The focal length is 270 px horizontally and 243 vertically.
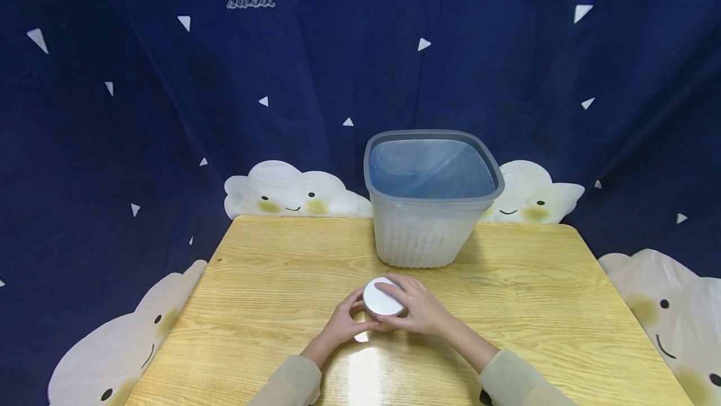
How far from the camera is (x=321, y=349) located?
18.80 inches

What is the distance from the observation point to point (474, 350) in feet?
1.342

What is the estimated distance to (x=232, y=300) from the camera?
63.2cm

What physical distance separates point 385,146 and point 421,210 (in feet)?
0.748

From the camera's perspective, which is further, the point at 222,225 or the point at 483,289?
the point at 222,225

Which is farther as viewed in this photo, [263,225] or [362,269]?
[263,225]

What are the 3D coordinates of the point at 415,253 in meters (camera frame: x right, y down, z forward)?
(0.127, 0.123, 0.590)

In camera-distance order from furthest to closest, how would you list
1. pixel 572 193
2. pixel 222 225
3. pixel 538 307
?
1. pixel 222 225
2. pixel 572 193
3. pixel 538 307

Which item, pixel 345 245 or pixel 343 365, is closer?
pixel 343 365

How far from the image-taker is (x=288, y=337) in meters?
0.568

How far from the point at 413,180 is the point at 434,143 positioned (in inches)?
4.61

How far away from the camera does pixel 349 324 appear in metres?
0.505

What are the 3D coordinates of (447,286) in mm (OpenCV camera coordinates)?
(213, 220, 636)

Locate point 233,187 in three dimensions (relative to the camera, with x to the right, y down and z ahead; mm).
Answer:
(-346, -46, 755)

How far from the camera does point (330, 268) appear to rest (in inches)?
26.92

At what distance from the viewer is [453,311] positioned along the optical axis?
1.945 feet

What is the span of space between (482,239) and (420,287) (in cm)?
33.1

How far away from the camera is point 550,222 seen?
2.496ft

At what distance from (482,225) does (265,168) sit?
2.012ft

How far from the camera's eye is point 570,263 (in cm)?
66.4

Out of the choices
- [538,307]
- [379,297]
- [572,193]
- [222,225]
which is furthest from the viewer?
[222,225]

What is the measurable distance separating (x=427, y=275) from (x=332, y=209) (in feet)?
1.099

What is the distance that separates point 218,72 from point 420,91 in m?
0.390
